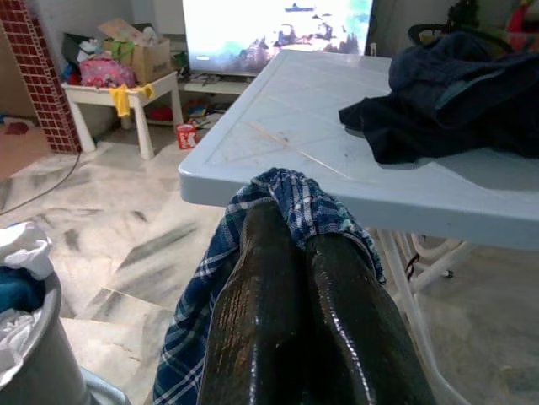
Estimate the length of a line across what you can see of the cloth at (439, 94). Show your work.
Actual size ≈ 14.8 cm
Endpoints: (437, 39), (442, 155)
Apparent size = √((442 - 437)² + (155 - 39)²) = 116 px
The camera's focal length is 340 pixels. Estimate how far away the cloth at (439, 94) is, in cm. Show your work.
Distance from the camera = focal length · actual size / apparent size = 340 · 14.8 / 116 = 43.4 cm
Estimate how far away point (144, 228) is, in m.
1.378
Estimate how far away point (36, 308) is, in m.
0.445
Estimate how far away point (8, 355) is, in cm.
36.5
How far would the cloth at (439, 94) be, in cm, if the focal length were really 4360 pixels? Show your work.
Distance from the camera = focal length · actual size / apparent size = 4360 · 14.8 / 116 = 556.3 cm
